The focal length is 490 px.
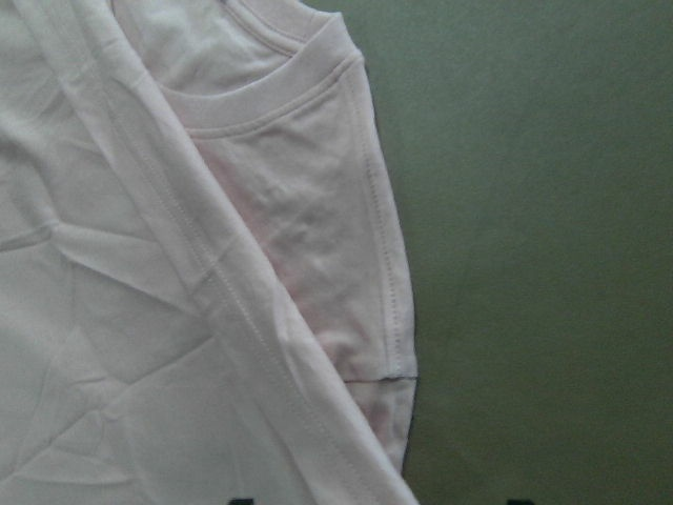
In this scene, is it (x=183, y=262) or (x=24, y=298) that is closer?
(x=183, y=262)

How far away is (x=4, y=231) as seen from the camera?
0.844ft

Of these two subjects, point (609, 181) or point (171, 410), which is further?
point (171, 410)

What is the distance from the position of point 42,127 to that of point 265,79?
0.129m

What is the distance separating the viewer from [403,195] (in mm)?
197

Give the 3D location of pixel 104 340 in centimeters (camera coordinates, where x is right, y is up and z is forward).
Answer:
(-11.1, -4.3, 23.2)

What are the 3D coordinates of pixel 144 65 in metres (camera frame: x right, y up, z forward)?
(-0.095, 0.091, 0.240)

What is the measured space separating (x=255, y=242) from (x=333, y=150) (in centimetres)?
5.2

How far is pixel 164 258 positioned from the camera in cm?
22.6

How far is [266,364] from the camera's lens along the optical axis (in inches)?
8.12

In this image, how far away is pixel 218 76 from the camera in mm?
226

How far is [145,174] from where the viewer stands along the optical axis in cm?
23.0

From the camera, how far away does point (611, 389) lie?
0.169m

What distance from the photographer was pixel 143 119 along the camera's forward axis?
0.759 ft

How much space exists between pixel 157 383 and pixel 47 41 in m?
0.192

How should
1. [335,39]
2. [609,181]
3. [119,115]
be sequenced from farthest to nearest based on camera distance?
1. [119,115]
2. [335,39]
3. [609,181]

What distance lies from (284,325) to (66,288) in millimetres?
121

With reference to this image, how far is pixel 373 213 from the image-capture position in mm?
200

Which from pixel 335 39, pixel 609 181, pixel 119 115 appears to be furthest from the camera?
pixel 119 115

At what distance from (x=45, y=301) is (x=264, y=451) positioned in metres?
0.136

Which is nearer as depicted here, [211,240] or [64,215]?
[211,240]

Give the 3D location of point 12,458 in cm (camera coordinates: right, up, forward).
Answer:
(-16.2, -10.3, 24.0)
